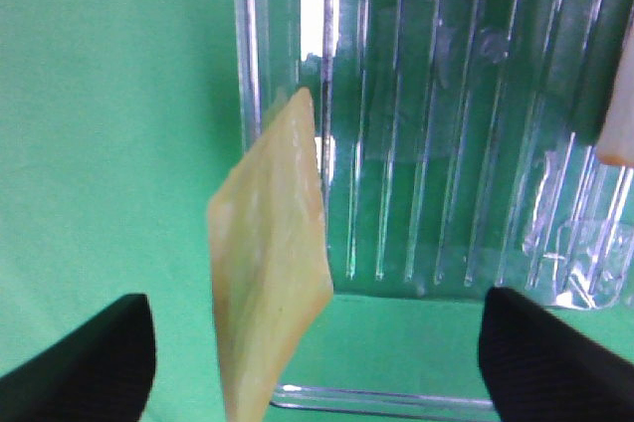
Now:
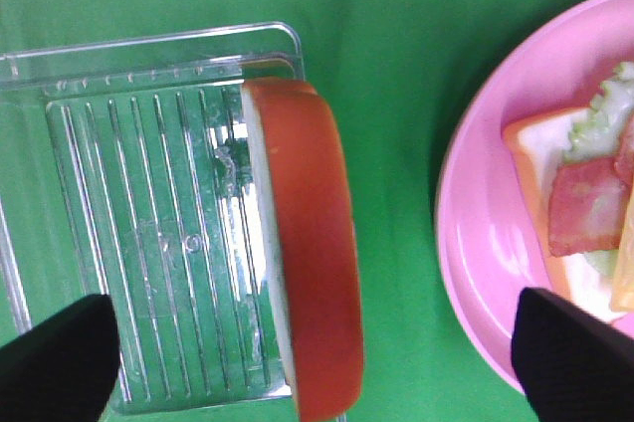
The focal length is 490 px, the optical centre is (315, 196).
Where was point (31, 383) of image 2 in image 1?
on the gripper
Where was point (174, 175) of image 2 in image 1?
out of view
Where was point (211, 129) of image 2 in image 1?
out of view
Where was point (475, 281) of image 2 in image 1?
out of view
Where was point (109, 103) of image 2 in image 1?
out of view
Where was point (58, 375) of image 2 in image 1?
on the gripper
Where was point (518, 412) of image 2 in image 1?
out of view
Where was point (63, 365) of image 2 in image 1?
on the gripper
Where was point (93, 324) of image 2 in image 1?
on the gripper
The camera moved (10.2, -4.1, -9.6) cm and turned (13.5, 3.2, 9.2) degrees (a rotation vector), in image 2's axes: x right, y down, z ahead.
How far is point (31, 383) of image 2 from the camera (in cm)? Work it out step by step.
In image 1: it moves with the camera, so can't triangulate
Depth ~ 8.6 cm
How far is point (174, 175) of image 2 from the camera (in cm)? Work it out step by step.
In image 1: out of view, so can't triangulate
Depth ~ 24.8 cm
